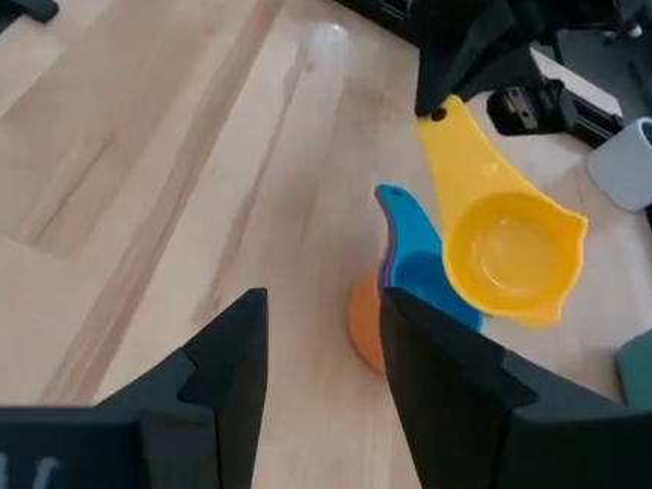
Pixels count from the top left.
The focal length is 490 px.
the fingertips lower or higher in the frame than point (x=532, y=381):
higher
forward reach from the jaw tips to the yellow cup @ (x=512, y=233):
135 mm
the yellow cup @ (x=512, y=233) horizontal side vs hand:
right
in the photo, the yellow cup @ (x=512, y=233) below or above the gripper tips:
above
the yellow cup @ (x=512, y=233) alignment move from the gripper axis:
110 mm to the right / 36 mm down
